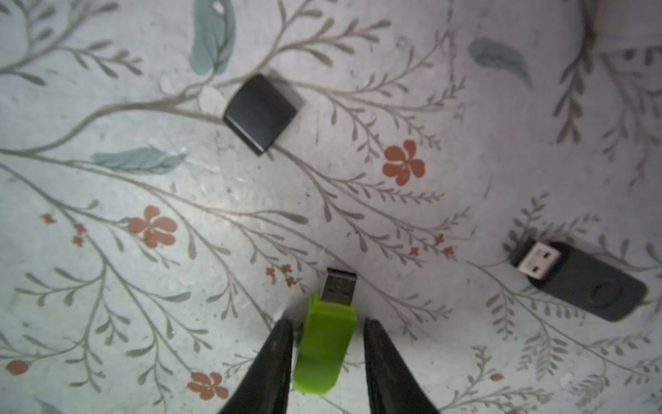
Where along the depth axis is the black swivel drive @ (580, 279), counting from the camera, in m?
0.086 metres
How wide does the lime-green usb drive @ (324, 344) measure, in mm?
19 millimetres
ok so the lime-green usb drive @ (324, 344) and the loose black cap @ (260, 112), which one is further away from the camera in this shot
the lime-green usb drive
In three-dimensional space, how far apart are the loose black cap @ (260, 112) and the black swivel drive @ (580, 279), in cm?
12.5 centimetres
